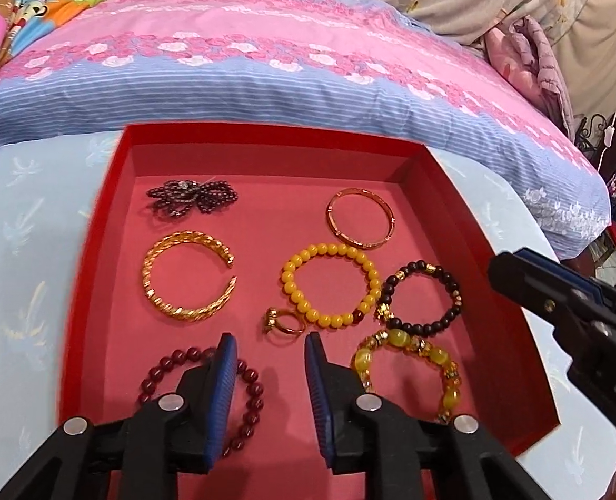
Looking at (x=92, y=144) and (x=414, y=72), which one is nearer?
(x=92, y=144)

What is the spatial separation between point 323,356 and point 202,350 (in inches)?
3.34

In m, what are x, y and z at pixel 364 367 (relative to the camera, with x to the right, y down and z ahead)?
(0.033, 0.065, 0.171)

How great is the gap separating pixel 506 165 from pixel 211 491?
0.537m

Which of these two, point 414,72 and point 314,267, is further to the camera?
point 414,72

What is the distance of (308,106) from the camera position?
0.333m

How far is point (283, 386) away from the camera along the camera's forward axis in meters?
0.159

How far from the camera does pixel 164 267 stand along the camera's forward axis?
0.184 metres

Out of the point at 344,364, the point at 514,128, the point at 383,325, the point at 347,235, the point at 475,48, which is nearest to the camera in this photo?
the point at 344,364

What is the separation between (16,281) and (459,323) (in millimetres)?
306

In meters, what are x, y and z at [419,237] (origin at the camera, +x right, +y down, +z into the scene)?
(0.091, -0.010, 0.254)

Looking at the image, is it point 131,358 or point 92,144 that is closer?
point 131,358

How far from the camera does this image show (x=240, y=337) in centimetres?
17.0

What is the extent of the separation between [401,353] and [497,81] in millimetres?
984

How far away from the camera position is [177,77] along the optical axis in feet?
0.915

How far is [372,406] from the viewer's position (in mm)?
76

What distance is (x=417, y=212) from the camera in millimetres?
268

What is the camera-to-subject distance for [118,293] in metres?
0.164

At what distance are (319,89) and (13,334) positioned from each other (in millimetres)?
356

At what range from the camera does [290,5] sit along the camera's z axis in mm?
615

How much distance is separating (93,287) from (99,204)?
45 mm

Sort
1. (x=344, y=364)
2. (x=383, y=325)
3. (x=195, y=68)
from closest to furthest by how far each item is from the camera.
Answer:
1. (x=344, y=364)
2. (x=383, y=325)
3. (x=195, y=68)

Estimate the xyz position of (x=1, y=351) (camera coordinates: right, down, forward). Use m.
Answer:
(-0.177, 0.060, 0.118)
